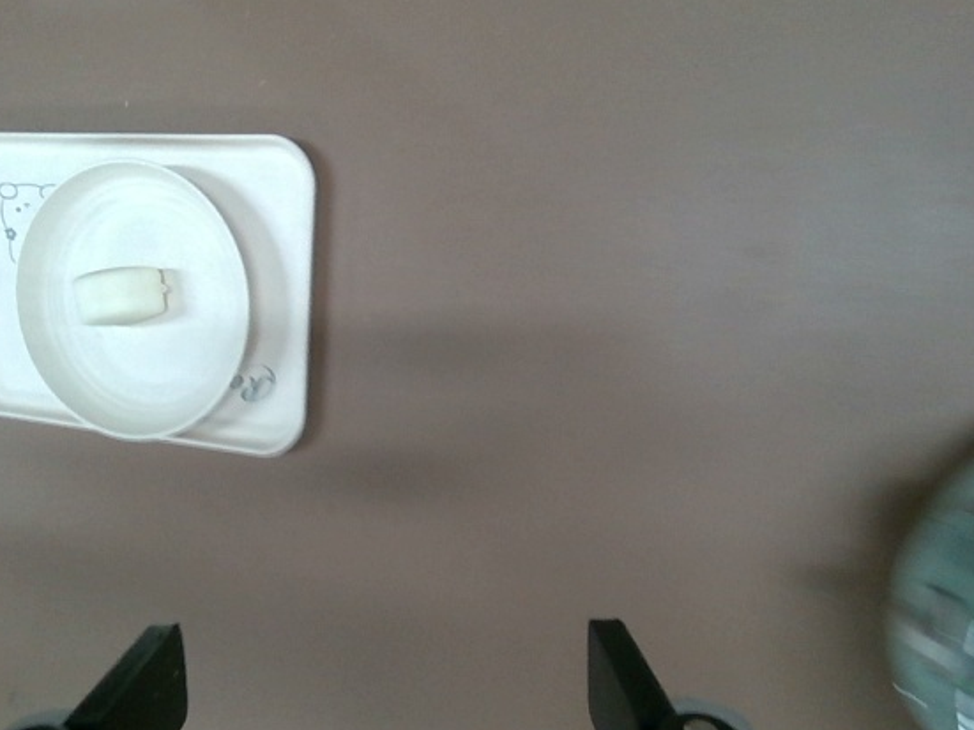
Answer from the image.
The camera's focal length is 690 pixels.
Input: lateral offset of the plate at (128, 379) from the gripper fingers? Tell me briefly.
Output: 21.9cm left.
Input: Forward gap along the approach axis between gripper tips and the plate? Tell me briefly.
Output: 36.7cm.
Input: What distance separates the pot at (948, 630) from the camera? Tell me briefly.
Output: Approximately 30.9cm.
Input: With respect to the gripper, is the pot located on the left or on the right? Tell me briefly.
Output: right
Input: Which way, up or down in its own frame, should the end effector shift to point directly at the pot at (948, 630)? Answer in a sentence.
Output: It's down in the gripper's frame.
